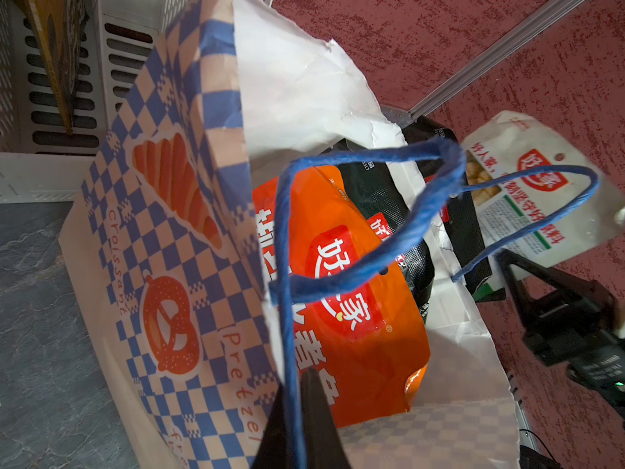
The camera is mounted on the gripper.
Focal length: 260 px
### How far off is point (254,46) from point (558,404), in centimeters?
~93.8 cm

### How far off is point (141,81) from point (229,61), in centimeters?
~5.7 cm

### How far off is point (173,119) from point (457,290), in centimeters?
~22.8 cm

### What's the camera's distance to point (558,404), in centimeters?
That's 66.0 cm.

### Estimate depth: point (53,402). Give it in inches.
9.2 in or so.

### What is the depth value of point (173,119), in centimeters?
Roughly 9.6 cm.

